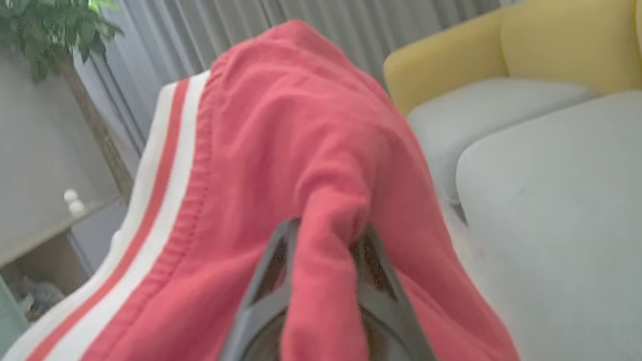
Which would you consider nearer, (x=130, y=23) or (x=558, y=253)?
(x=558, y=253)

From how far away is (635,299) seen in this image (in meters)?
0.505

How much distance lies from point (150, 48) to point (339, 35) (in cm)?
144.9

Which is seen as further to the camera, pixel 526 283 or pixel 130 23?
pixel 130 23

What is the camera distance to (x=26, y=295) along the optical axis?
209.8 cm

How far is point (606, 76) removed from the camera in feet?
4.929

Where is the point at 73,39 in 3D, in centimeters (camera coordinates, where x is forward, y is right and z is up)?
(272.5, -146.1, 83.5)

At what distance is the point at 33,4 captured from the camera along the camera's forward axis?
2.538m

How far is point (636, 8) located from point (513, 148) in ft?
1.945

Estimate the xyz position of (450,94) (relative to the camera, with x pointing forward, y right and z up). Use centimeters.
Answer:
(236.2, 66.0, 43.6)

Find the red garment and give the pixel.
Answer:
[285,139]

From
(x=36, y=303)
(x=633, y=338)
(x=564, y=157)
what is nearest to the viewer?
(x=633, y=338)

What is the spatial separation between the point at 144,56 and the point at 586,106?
320.1cm

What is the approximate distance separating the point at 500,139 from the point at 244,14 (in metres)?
2.664

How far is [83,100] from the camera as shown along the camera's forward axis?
9.620ft

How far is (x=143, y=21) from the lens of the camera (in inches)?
137.84

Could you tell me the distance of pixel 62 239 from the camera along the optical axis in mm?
2224

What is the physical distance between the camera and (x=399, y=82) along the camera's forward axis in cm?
266.5
